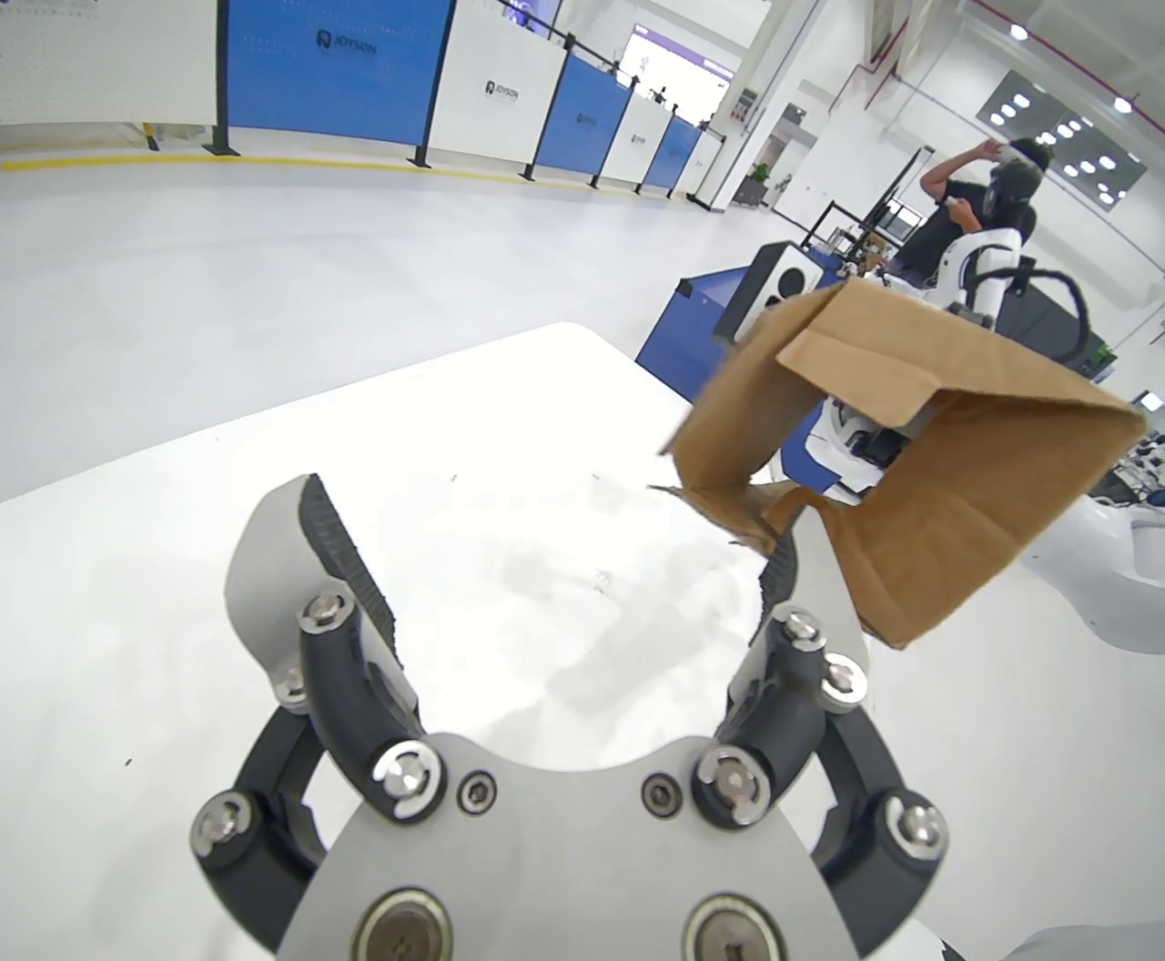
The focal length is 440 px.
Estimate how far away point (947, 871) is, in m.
1.148
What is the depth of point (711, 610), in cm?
42.4
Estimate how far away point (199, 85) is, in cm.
192.3
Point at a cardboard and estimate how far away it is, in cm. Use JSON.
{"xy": [1021, 435], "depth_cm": 9.7}
